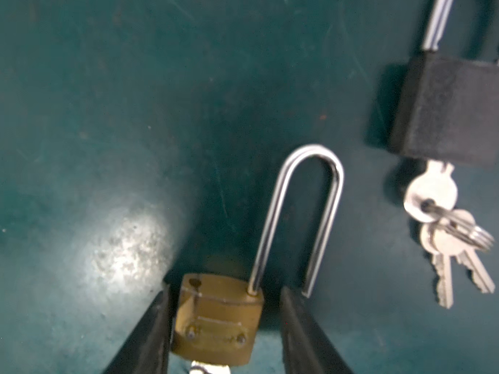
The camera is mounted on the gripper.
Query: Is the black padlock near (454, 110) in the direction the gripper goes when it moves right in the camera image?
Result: yes
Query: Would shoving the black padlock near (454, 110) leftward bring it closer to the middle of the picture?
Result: yes
